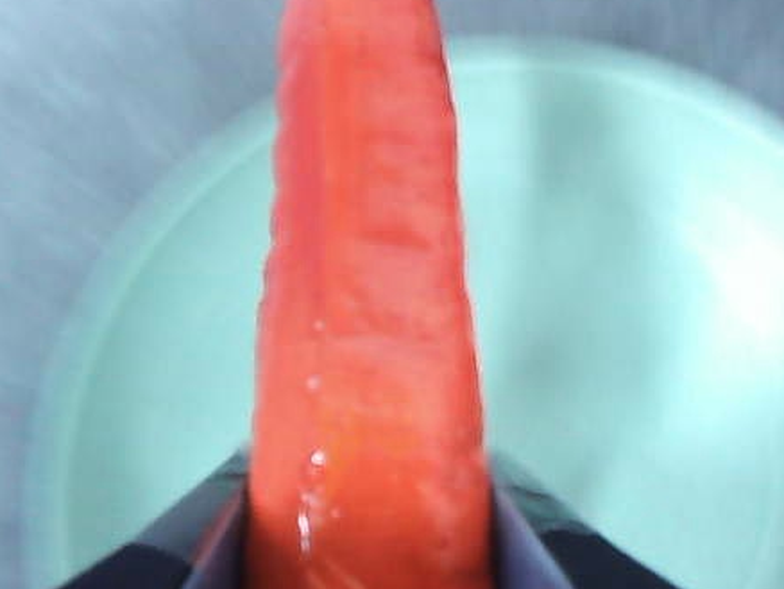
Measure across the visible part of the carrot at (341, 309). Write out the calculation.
Physical size: about 3.0 cm
Edges: (260, 309), (469, 309)
Size in the image = 469 - 260 = 209 px
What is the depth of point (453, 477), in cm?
10.1
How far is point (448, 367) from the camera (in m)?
0.107
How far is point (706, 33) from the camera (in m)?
0.233
